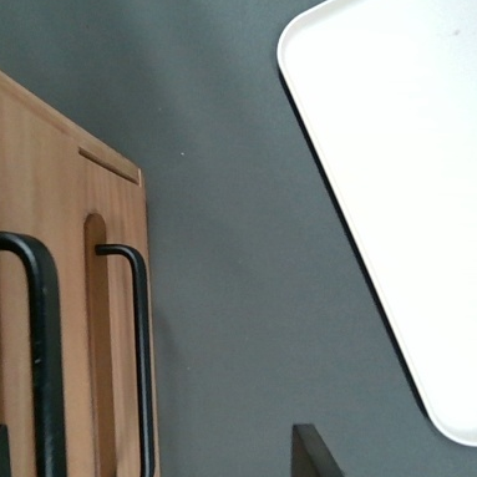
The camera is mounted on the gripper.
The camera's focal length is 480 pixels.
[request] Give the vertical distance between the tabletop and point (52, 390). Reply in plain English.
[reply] Its height is 10.2 in.
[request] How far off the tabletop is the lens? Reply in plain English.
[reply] It's 16.6 in up.
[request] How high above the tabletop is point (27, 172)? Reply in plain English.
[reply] It's 8.5 in up.
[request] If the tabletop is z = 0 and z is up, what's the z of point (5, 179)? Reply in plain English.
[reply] Its height is 9.3 in.
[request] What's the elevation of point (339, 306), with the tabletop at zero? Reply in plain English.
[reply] It's 0.0 in up.
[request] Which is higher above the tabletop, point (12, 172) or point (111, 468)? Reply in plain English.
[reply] It's point (12, 172).
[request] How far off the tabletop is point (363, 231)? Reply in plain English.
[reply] Its height is 0.0 in.
